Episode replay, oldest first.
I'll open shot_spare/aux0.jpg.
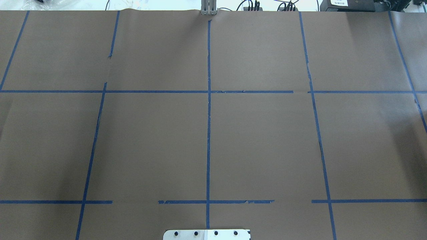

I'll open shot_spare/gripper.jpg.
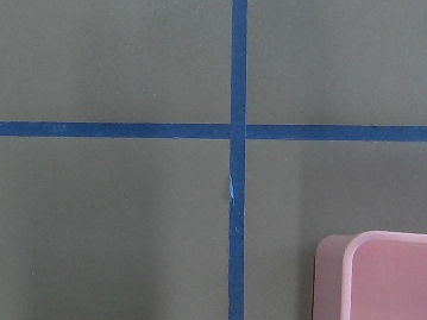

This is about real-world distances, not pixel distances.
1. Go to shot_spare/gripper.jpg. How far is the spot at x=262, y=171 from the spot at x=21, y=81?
175mm.
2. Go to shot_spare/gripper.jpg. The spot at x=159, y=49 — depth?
371mm.
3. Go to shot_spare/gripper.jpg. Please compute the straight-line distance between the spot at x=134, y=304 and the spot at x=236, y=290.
68mm.
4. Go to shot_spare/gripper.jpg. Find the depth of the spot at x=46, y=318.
360mm.
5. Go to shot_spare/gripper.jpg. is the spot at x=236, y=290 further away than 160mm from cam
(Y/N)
Y.
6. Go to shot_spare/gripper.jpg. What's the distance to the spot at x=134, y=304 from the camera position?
362mm.
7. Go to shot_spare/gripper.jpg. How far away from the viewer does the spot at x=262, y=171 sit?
370mm.
